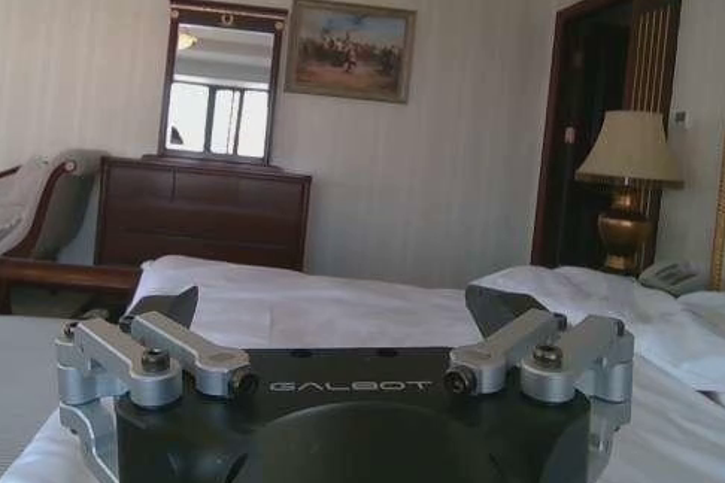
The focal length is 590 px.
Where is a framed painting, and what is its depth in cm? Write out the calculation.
Position in the image: (349, 49)
Endpoints: (289, 44), (410, 56)
Size in pixels = √((410 - 289)² + (56 - 44)²) = 122 px
Actual size ≈ 79.7 cm
Depth = focal length · actual size / size in pixels = 590 · 79.7 / 122 = 385.4 cm
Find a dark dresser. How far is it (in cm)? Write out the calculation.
Position in the image: (164, 206)
Endpoints: (98, 210), (306, 215)
Size in pixels = √((306 - 98)² + (215 - 210)²) = 208 px
Actual size ≈ 114.3 cm
Depth = focal length · actual size / size in pixels = 590 · 114.3 / 208 = 324.2 cm
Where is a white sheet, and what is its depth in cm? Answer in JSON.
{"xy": [688, 456], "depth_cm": 83.4}
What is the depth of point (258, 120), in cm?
373.3
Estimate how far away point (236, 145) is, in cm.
372.7
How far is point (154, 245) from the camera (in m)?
3.249
